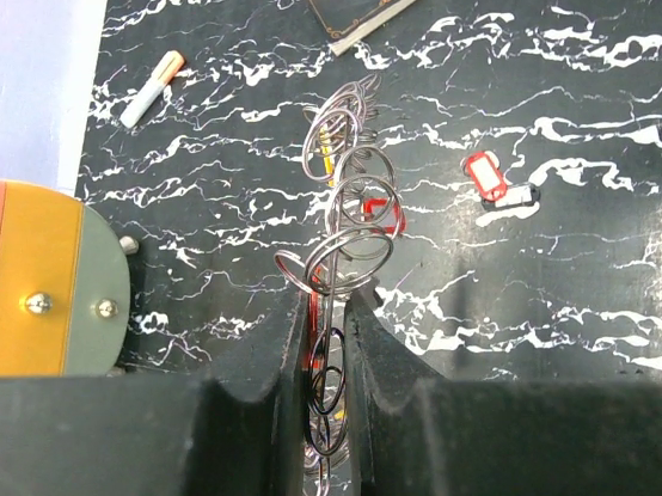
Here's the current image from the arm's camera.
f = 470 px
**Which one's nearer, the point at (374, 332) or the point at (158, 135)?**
the point at (374, 332)

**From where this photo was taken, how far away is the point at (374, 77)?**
47.6 centimetres

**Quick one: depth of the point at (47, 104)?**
63.4 centimetres

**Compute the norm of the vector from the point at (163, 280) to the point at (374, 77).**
33.4 centimetres

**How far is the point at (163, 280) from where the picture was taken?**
55.7 centimetres

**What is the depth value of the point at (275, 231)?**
50.3 centimetres

